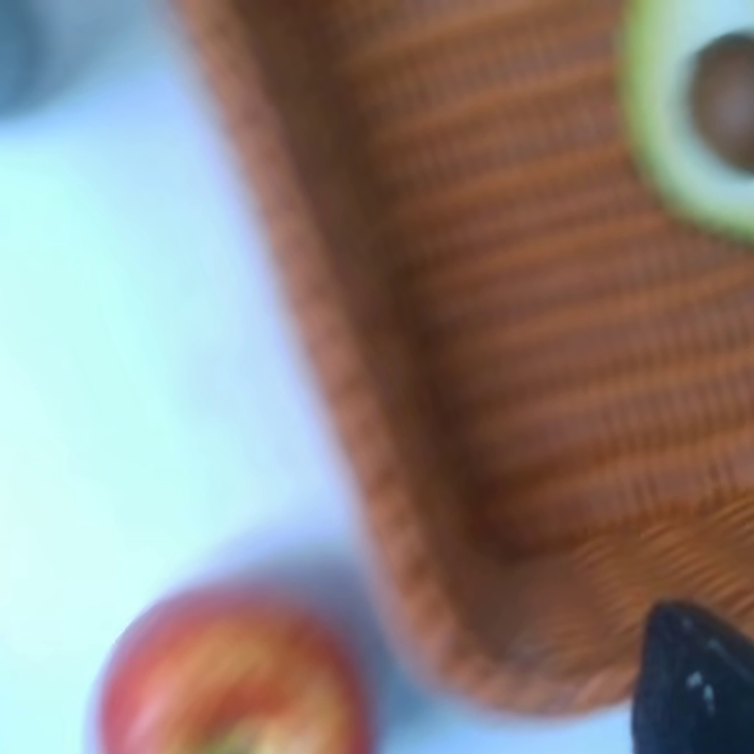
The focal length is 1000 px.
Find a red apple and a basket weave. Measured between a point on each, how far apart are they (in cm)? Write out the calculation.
Red apple: at (234, 690), depth ≈ 25.6 cm
Basket weave: at (559, 368), depth ≈ 31.2 cm
Difference in the image plane ≈ 12.9 cm
Depth difference = 31.2 - 25.6 = 5.6 cm
Straight-line distance = sqrt(difference in the image plane^2 + depth difference^2) = sqrt(12.9^2 + 5.6^2) = 14.1 cm
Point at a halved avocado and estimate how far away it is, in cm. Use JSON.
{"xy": [708, 64], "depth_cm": 27.0}
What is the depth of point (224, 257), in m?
0.327
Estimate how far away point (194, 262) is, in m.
0.327
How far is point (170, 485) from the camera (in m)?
0.328
